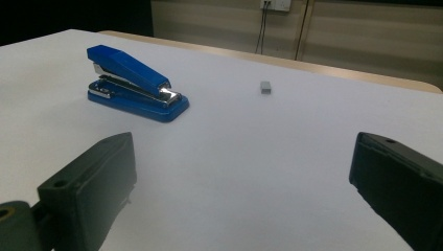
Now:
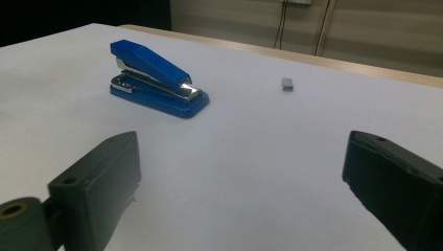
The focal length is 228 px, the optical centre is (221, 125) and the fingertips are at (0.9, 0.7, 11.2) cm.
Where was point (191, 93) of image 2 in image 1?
[171, 97]
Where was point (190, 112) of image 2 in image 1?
[170, 116]
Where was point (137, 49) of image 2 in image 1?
[115, 54]
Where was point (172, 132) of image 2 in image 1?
[153, 136]
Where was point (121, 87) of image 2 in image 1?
[99, 92]
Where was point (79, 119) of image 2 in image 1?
[55, 126]
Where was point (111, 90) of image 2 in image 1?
[88, 96]
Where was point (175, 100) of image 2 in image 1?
[154, 105]
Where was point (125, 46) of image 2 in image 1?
[103, 51]
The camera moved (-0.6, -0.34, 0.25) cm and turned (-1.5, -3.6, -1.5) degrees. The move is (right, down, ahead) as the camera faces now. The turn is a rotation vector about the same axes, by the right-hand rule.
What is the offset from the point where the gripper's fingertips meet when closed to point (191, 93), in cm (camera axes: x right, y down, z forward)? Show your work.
Match in image 1: (171, 97)
Lens distortion: small
With the camera's turn undone = (171, 97) rotated by (1.5, 3.6, 1.5) degrees = (186, 90)
Parallax in x = 186 − 191 = -5 px, too small to triangulate
Depth by eye ≈ 26.0 cm
Right of the camera = (x − centre x) × depth ÷ focal length = (191 − 221) × 26.0 ÷ 228 = -3.4 cm
Down from the camera = (y − centre y) × depth ÷ focal length = (93 − 125) × 26.0 ÷ 228 = -3.6 cm
From the fingertips = (right, down, depth) − fingertips = (-3.4, -3.6, 26.0) − (0.9, 0.7, 11.2) = (-4.3, -4.3, 14.8) cm
If I closed now, would that point be between the fingertips? no
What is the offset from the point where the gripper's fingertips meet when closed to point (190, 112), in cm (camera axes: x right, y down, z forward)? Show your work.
Match in image 1: (170, 116)
Lens distortion: small
With the camera's turn undone = (170, 116) rotated by (1.5, 3.6, 1.5) degrees = (185, 109)
Parallax in x = 185 − 190 = -5 px, too small to triangulate
Depth by eye ≈ 25.3 cm
Right of the camera = (x − centre x) × depth ÷ focal length = (190 − 221) × 25.3 ÷ 228 = -3.4 cm
Down from the camera = (y − centre y) × depth ÷ focal length = (112 − 125) × 25.3 ÷ 228 = -1.4 cm
From the fingertips = (right, down, depth) − fingertips = (-3.4, -1.4, 25.3) − (0.9, 0.7, 11.2) = (-4.3, -2.1, 14.1) cm
If I closed now, would that point be between the fingertips? no
